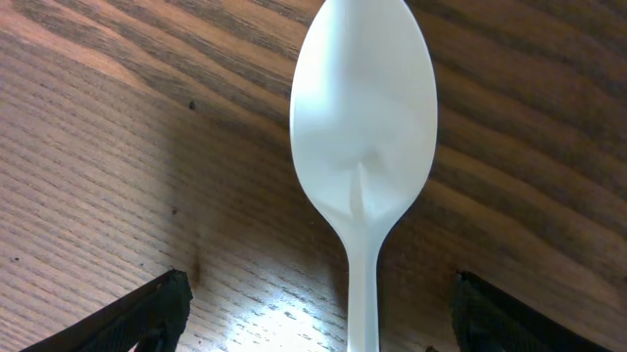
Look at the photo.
Aligning the TCP with the white spoon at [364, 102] requires a shift to the right.
The depth of the white spoon is 0.084 m.
The up/down offset of the white spoon from the tool axis, in the gripper's own frame, is 0.053 m up.
